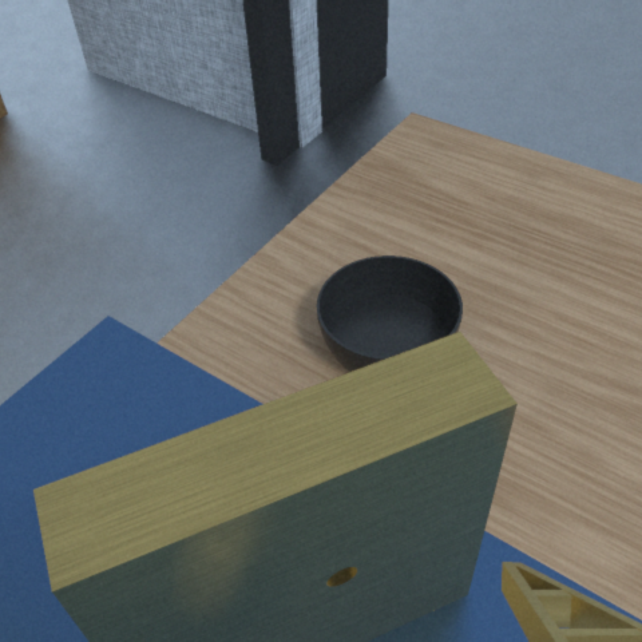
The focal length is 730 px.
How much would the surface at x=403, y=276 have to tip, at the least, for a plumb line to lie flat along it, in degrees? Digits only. 12
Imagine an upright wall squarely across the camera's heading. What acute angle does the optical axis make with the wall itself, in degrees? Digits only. 43
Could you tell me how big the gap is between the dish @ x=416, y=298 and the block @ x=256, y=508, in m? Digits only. 0.09
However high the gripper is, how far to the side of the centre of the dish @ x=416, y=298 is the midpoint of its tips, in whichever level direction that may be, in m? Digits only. 0.24
